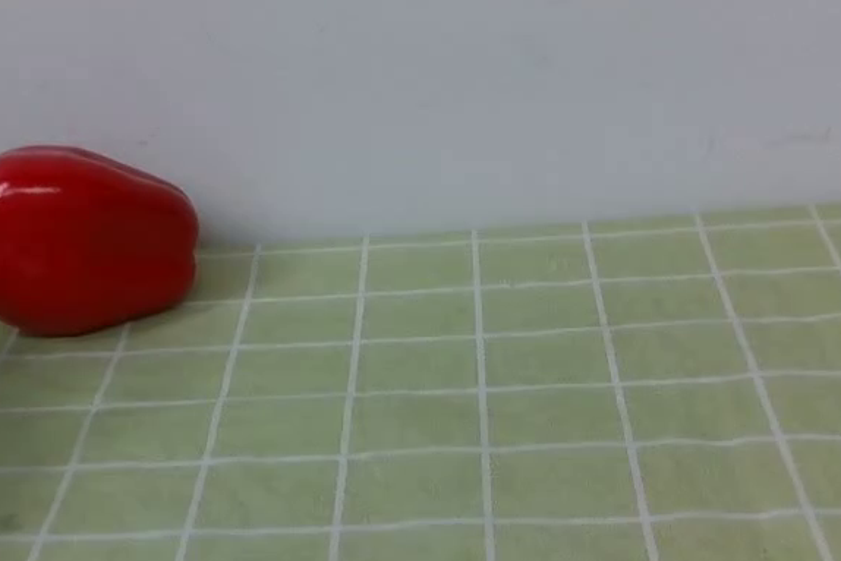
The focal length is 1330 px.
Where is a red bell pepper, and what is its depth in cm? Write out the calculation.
Location: (88, 224)
Endpoints: (51, 147), (105, 327)
Size in pixels = √((105 − 51)² + (327 − 147)²) = 188 px
Physical size ≈ 7.0 cm
Distance = focal length × physical size / size in pixels = 1330 × 7.0 / 188 = 49.5 cm
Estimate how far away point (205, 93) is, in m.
0.542
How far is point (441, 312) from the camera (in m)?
0.486
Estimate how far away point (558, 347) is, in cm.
45.2
